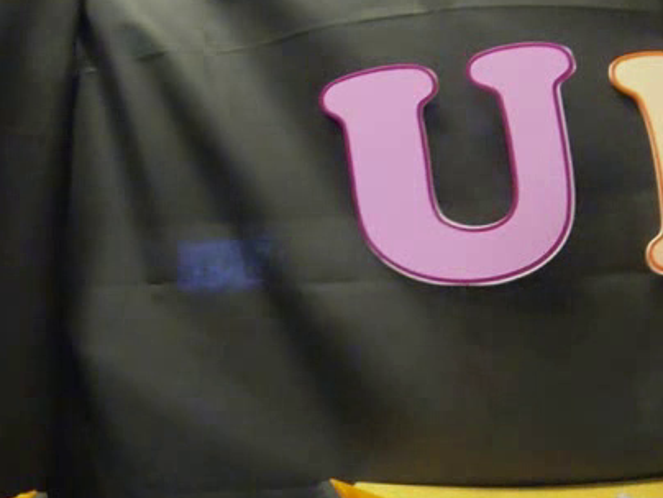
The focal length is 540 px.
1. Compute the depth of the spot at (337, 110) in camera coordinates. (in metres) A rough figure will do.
The spot at (337, 110) sits about 0.66 m away.
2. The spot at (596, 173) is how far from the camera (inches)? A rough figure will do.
Somewhere near 23 in.
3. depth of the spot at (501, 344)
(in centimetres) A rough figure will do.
The spot at (501, 344) sits about 64 cm away.
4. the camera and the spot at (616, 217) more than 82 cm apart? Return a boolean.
false
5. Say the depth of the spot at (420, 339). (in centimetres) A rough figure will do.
Estimated at 66 cm.
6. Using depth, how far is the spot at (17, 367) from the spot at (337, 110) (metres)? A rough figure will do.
Around 0.55 m.
